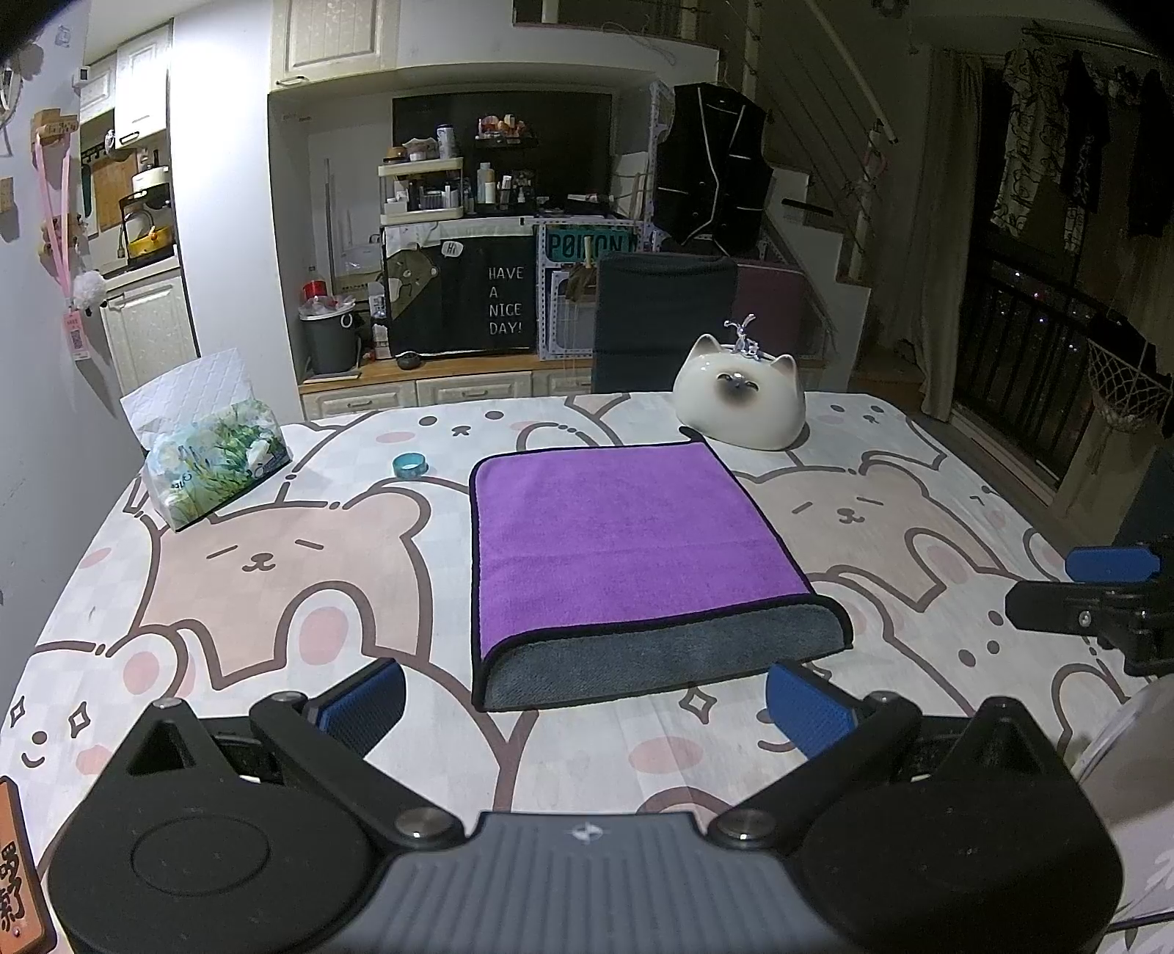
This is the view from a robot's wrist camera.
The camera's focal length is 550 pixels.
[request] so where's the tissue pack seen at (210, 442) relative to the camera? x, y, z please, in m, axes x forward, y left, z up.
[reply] 0.512, 0.426, 0.107
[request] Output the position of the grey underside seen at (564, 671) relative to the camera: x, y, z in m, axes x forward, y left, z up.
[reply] 0.366, 0.014, -0.092
